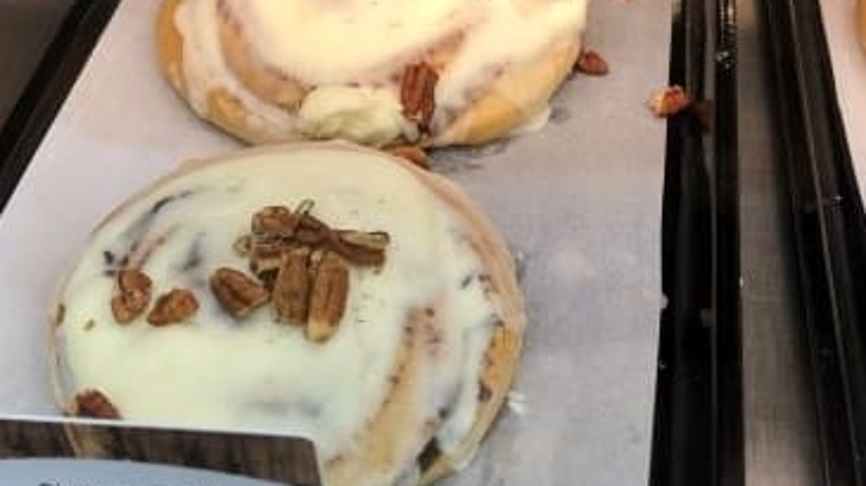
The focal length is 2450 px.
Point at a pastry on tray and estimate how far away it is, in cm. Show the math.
Position in the image: (300, 314)
Edges: (67, 285), (518, 337)
Size in pixels = √((518 - 67)² + (337 - 285)²) = 454 px
Actual size ≈ 12.9 cm
Distance = focal length × actual size / size in pixels = 2450 × 12.9 / 454 = 69.6 cm
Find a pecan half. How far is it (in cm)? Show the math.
Position in the image: (328, 297)
Edges: (319, 340), (335, 254)
Size in pixels = √((335 - 319)² + (340 - 254)²) = 87 px
Actual size ≈ 2.4 cm
Distance = focal length × actual size / size in pixels = 2450 × 2.4 / 87 = 67.6 cm
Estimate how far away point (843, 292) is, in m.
0.730
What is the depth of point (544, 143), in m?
0.807
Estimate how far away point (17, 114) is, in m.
0.829
